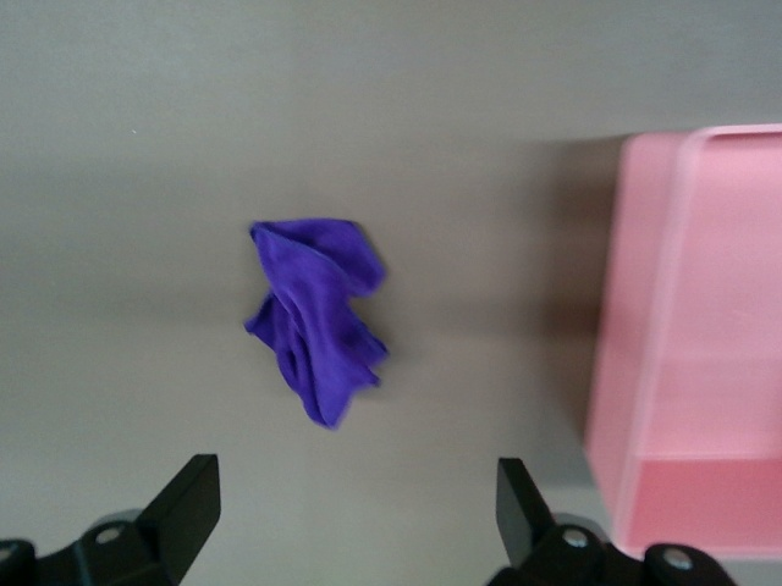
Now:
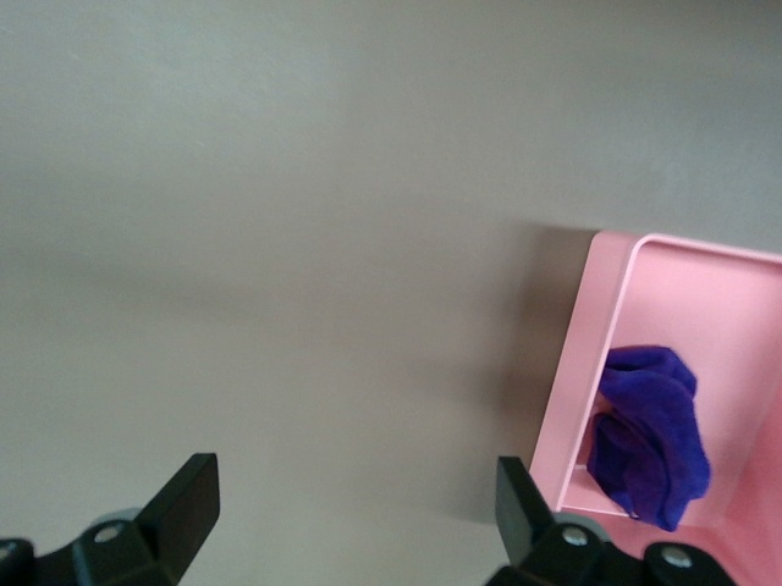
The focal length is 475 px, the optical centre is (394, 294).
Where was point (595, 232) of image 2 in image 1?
[630, 138]
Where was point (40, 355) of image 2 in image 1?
[41, 395]
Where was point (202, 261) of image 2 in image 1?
[175, 265]
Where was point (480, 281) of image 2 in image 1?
[496, 226]
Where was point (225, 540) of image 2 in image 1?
[277, 543]
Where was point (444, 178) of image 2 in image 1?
[428, 110]
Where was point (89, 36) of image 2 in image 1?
out of view
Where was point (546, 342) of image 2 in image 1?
[588, 282]
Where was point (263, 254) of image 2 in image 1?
[239, 244]
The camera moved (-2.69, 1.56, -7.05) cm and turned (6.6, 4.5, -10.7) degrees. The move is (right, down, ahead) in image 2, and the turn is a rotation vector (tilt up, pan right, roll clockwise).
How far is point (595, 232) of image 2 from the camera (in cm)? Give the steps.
In image 1: (630, 138)
Lens distortion: small
Without the rotation = (630, 138) rotated by (-6.6, -4.5, 10.7) degrees = (598, 241)
Parallax in y = 241 − 232 = 9 px, too small to triangulate
Depth ≈ 44.1 cm
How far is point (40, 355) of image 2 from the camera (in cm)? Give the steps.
In image 1: (41, 395)
Lens distortion: small
Without the rotation = (41, 395) rotated by (-6.6, -4.5, 10.7) degrees = (-50, 384)
Parallax in x = -50 − 40 = -90 px
Pixels from centre = -50 − 394 = -444 px
Depth = (focal length × move right − pixels from centre × move ahead) / parallax = (475 × (-2.69) − (-444) × (-7.05)) / (-90) = (-1277.75 − 3130.2) / (-90) = -4407.95 / (-90) = 49.0 cm
